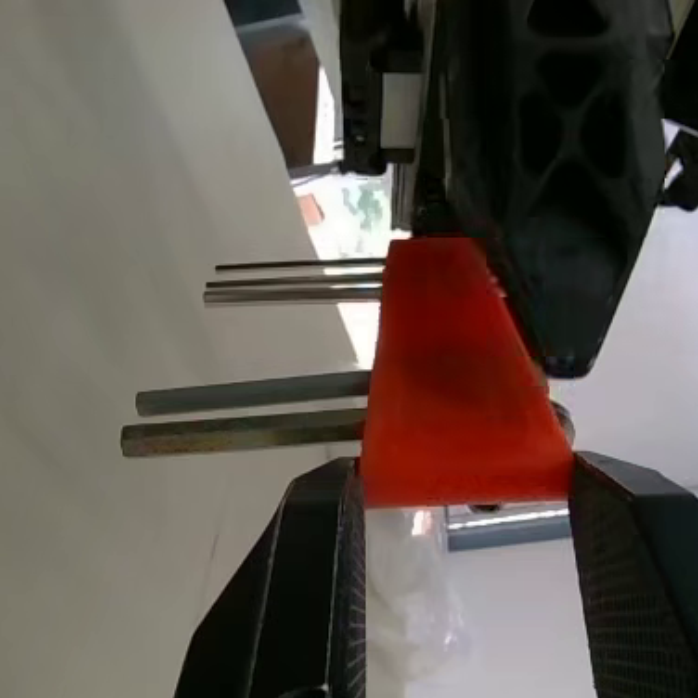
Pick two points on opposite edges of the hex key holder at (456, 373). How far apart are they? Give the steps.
True span ≈ 2.3 cm
Opposite edges: (372, 373), (541, 373)
Span in the image = 541 - 372 = 169 px
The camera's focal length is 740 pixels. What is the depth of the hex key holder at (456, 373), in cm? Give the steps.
Distance = focal length * true span / span in the image = 740 * 2.3 / 169 = 10.1 cm
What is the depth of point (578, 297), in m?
0.094
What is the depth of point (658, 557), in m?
0.067
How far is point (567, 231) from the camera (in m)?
0.088
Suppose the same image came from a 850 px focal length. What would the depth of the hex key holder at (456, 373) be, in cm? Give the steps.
Distance = focal length * true span / span in the image = 850 * 2.3 / 169 = 11.6 cm
